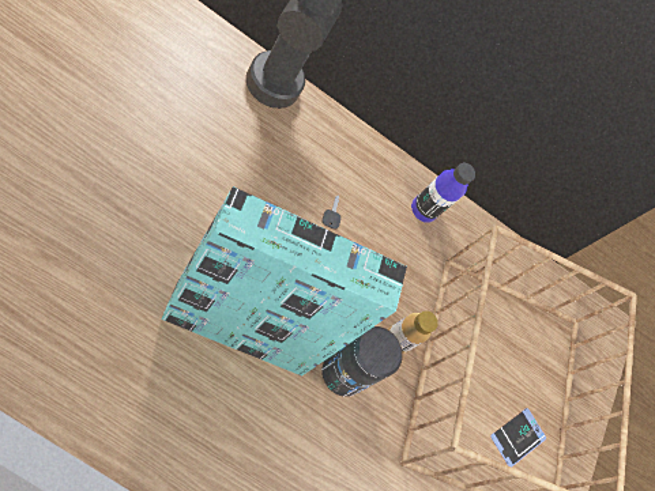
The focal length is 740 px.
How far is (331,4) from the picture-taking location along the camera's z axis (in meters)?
0.97

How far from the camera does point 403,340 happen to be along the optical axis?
40.30 inches

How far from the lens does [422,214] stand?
3.800ft

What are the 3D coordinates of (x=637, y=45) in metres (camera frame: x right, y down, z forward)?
(0.535, -0.344, 1.244)

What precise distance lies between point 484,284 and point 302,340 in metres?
0.27

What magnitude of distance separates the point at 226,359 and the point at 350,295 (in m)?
0.28

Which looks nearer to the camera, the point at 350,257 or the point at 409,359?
the point at 350,257

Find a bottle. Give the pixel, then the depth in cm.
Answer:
(443, 192), 109.8 cm

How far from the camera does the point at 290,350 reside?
3.038ft

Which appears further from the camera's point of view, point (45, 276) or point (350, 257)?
point (45, 276)

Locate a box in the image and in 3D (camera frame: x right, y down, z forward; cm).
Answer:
[281, 286], at (-4.8, 4.3, 77.6)

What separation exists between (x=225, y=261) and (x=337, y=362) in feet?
0.87

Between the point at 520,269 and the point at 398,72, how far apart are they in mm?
554

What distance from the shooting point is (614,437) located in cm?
212.8

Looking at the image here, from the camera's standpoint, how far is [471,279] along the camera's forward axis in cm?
116.7

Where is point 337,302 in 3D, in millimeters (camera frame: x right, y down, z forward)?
(10, 60, 773)

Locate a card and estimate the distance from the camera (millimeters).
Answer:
[518,437], 1085 millimeters

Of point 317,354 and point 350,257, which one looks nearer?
point 350,257

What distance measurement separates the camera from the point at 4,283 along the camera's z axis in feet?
2.96

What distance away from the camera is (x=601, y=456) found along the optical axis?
2084 millimetres
